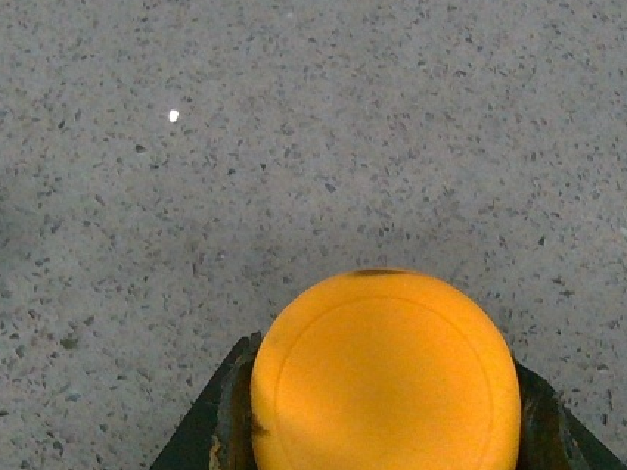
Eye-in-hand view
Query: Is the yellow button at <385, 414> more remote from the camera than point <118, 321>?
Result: No.
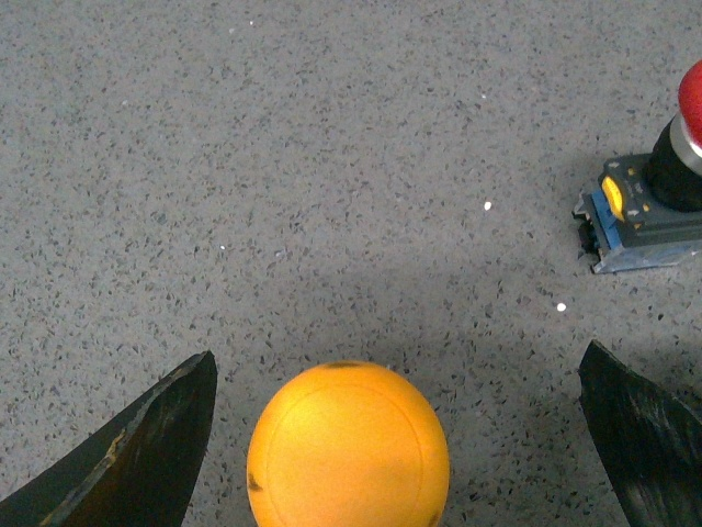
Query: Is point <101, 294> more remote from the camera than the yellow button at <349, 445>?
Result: Yes.
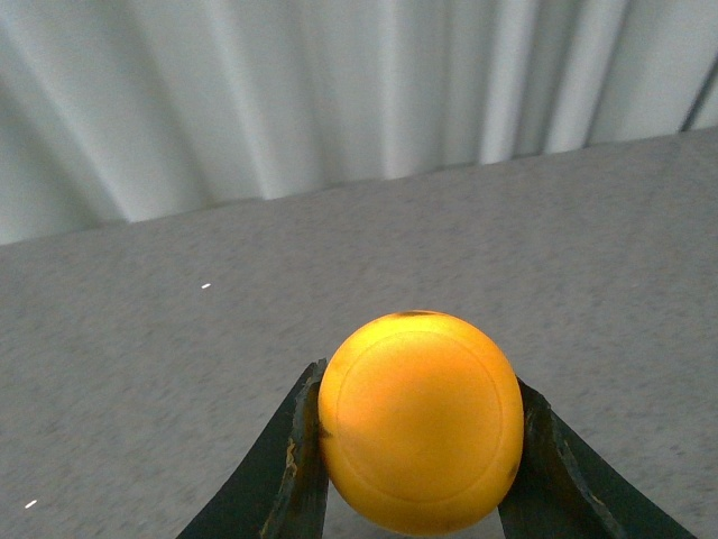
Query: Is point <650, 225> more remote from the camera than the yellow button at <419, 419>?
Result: Yes.
